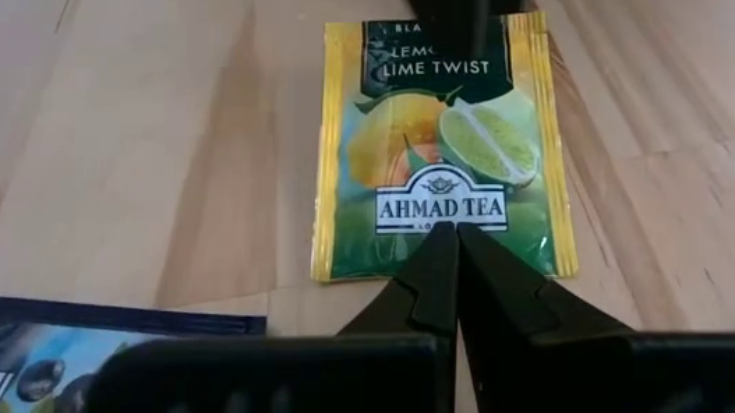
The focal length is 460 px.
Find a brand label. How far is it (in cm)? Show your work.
Pixel: (440, 196)
Endpoints: (377, 200), (503, 197)
Apparent size = √((503 − 377)² + (200 − 197)²) = 126 px
Actual size ≈ 3.0 cm
Depth = focal length × actual size / apparent size = 460 × 3.0 / 126 = 11.0 cm
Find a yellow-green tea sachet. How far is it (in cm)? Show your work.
Pixel: (442, 141)
Endpoints: (319, 149), (559, 144)
Apparent size = √((559 − 319)² + (149 − 144)²) = 240 px
Actual size ≈ 6.2 cm
Depth = focal length × actual size / apparent size = 460 × 6.2 / 240 = 11.9 cm
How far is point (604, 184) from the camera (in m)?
0.113
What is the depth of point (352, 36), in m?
0.132
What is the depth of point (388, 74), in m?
0.126
